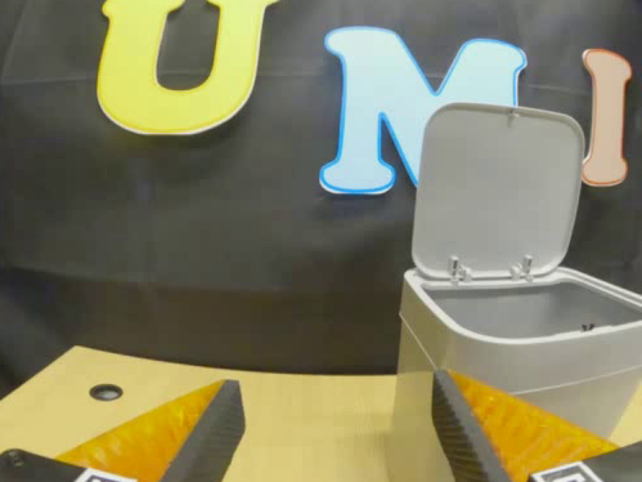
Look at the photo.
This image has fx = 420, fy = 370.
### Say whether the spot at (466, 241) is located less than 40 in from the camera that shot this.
Yes

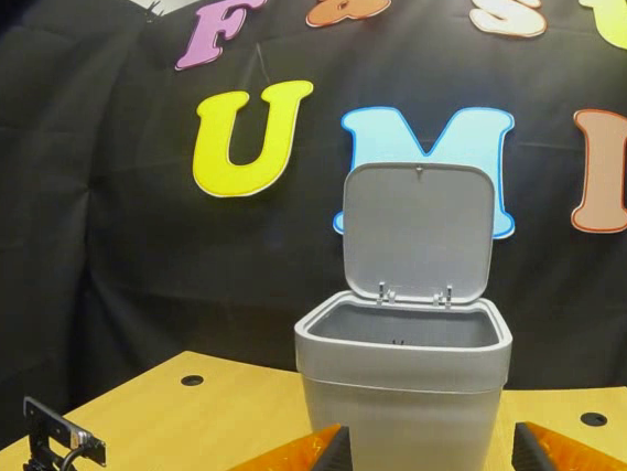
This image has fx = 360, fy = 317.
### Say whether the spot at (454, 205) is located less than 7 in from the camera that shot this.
No

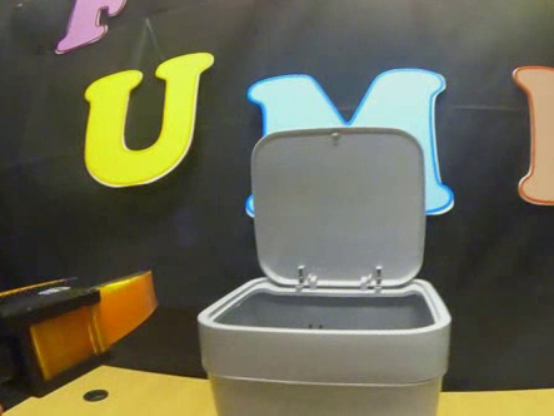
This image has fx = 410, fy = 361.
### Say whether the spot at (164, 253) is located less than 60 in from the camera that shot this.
Yes

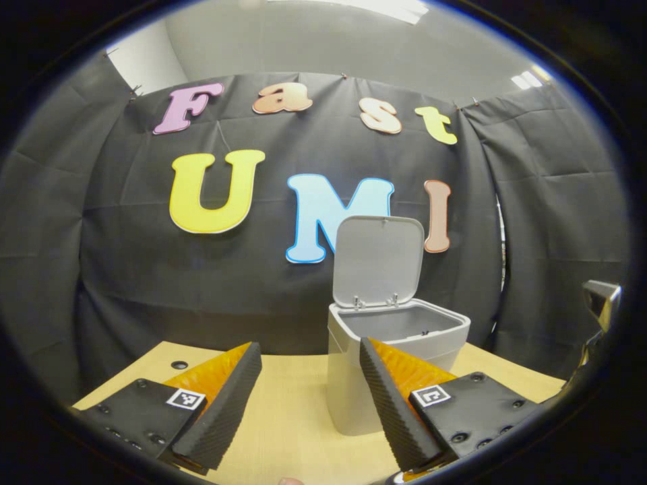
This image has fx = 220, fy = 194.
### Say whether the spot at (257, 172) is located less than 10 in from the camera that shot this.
No

